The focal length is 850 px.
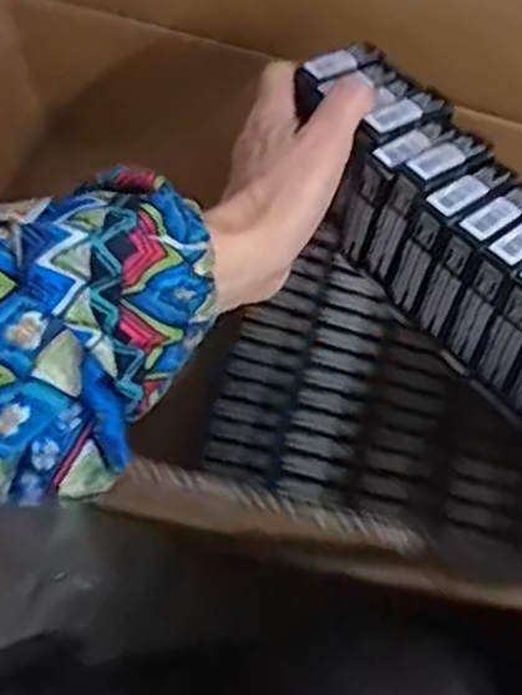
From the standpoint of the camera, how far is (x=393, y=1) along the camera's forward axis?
59.2 centimetres

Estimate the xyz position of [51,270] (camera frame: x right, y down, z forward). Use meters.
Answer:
(-0.077, -0.029, 0.322)

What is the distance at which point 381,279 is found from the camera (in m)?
0.418

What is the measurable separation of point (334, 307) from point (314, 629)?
1.194 feet

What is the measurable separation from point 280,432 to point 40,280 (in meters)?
0.495

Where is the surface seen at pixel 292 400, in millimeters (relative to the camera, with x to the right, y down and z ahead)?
(31, 47, 817)

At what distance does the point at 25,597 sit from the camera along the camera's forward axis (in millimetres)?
1063

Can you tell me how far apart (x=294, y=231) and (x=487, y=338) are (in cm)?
10.0

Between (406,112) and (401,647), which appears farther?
(401,647)

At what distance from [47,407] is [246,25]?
0.355 m

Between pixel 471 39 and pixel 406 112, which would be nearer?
pixel 406 112

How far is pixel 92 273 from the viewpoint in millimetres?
327

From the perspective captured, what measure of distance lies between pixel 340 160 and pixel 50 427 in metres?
0.170

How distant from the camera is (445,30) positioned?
0.607 metres

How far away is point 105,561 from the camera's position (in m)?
1.082

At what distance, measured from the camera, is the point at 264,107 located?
408 millimetres

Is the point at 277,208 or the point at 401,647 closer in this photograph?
the point at 277,208

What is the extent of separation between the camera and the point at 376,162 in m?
0.387

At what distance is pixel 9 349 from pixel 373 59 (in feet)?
0.812

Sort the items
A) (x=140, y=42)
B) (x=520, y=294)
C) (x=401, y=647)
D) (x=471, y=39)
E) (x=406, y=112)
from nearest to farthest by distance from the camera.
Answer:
(x=520, y=294)
(x=406, y=112)
(x=401, y=647)
(x=471, y=39)
(x=140, y=42)

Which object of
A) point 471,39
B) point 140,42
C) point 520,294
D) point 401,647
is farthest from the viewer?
point 140,42

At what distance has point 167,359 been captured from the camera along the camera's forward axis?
355 mm

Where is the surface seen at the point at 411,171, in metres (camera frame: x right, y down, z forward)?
(0.068, -0.079, 0.373)
